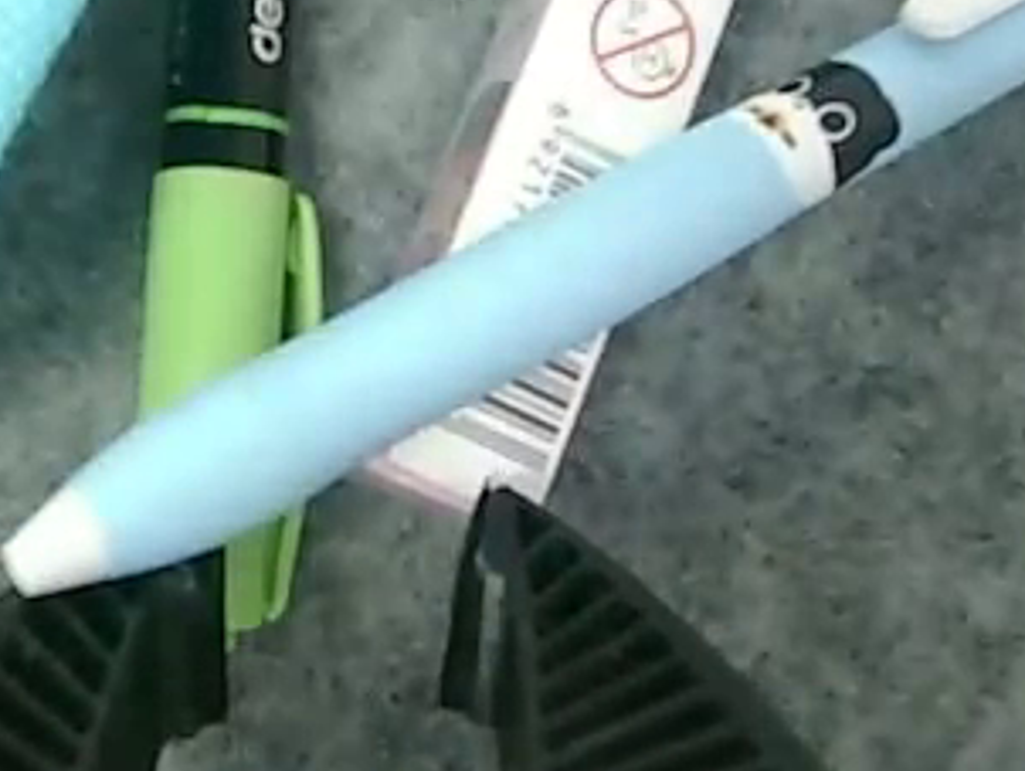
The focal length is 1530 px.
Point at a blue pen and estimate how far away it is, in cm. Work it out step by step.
Position in the image: (588, 283)
Edge pixels: (614, 168), (680, 287)
Apparent size = √((680 − 614)² + (287 − 168)²) = 136 px
Physical size ≈ 1.1 cm
Distance = focal length × physical size / apparent size = 1530 × 1.1 / 136 = 12.4 cm
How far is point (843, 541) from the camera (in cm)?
14.3
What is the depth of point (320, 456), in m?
0.116
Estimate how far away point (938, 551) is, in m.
0.144
